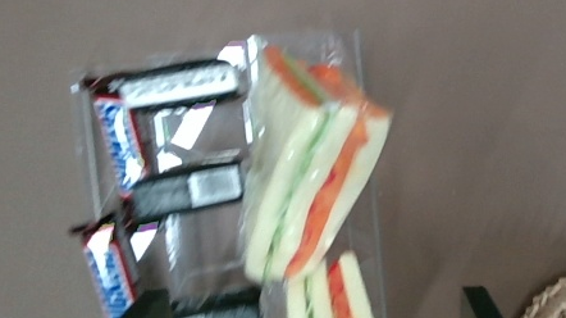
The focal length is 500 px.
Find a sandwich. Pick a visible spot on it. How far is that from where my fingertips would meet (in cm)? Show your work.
Where the fingertips would meet: pixel (320, 292), depth ≈ 15.5 cm
Sandwich: pixel (322, 133), depth ≈ 23.2 cm
Forward = object depth - fingertip depth = 23.2 - 15.5 = 7.7 cm
Right of the fingertips ≈ -0.4 cm
Down from the fingertips ≈ -4.8 cm
Distance = sqrt(forward^2 + right^2 + down^2) = sqrt(7.7^2 + (-0.4)^2 + (-4.8)^2) = 9.1 cm
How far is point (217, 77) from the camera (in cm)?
33.4
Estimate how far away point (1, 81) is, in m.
0.450
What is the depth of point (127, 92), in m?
0.326
